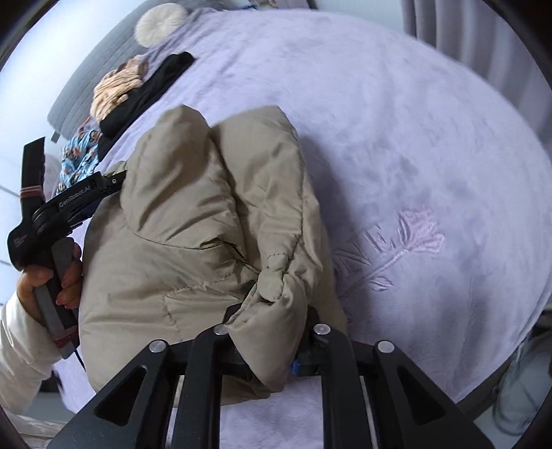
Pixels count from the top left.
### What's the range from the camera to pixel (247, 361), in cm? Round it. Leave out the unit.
7

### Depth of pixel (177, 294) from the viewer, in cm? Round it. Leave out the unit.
14

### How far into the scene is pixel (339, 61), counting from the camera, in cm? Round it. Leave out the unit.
24

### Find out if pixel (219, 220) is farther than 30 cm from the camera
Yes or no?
No

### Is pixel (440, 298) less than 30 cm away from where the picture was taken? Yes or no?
Yes

